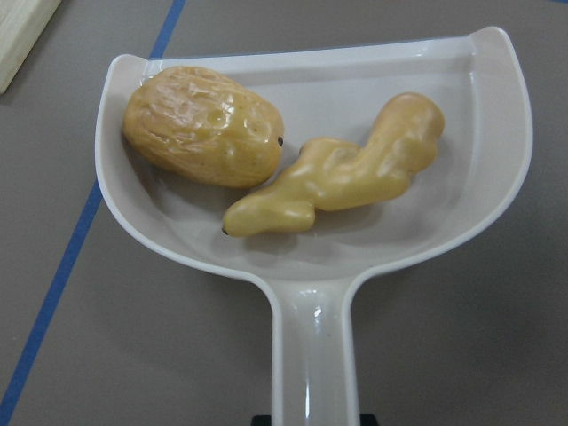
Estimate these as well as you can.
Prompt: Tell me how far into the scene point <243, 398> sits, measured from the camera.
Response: roughly 238 mm

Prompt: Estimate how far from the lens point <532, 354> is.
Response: roughly 230 mm

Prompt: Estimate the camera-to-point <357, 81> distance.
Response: roughly 281 mm

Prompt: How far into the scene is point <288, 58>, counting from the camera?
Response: roughly 290 mm

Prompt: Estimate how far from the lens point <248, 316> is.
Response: roughly 252 mm

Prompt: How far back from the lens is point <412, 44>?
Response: roughly 282 mm

